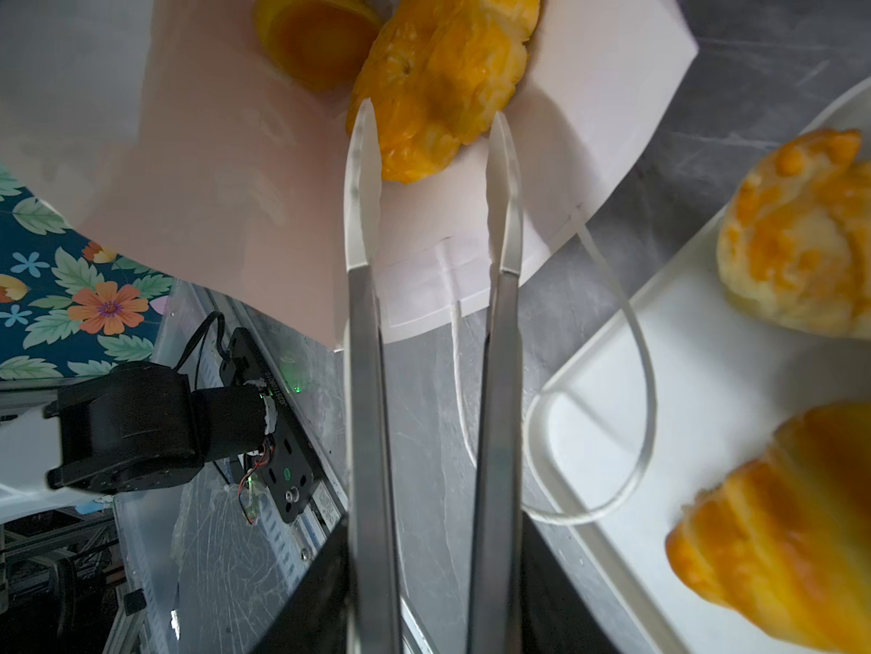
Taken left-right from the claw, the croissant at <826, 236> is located 0.12 m to the right.
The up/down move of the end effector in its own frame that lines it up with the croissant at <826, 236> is 0.06 m up.
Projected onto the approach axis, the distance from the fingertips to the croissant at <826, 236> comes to 0.05 m.
